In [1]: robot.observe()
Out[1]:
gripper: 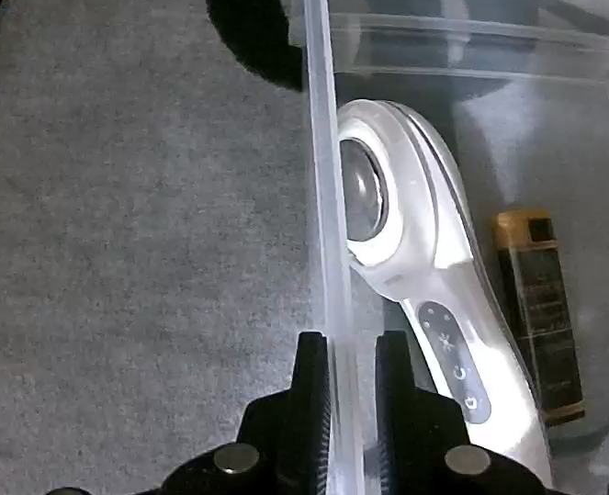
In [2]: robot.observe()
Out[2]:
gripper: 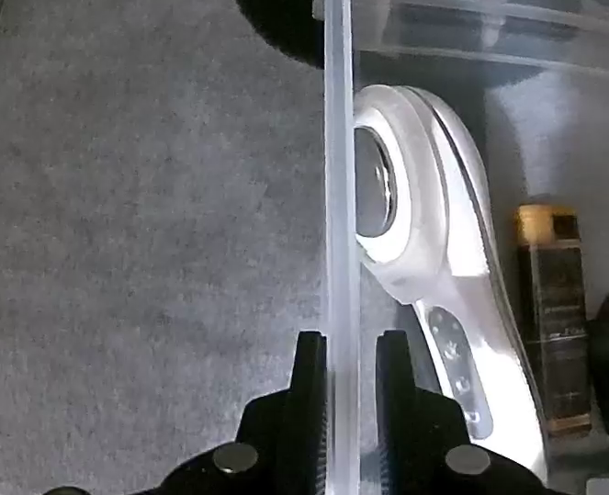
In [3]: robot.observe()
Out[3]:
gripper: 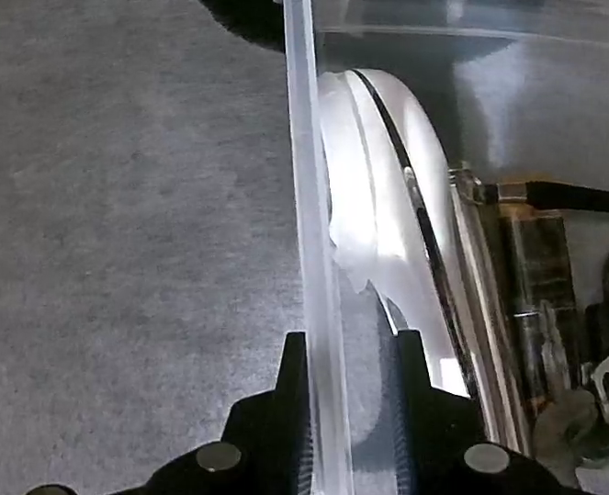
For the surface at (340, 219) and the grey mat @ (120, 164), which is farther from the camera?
the grey mat @ (120, 164)
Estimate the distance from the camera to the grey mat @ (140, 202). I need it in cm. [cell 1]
19 centimeters
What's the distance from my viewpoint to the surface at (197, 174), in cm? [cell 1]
20 centimeters
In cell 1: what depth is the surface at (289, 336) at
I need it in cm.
19 centimeters
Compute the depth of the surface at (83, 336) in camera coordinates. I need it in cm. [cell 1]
18 centimeters
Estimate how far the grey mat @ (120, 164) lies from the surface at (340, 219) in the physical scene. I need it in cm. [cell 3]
8 centimeters
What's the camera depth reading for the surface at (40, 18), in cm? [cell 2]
17 centimeters
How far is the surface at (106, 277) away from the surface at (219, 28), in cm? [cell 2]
10 centimeters
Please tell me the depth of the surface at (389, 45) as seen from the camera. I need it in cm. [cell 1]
20 centimeters
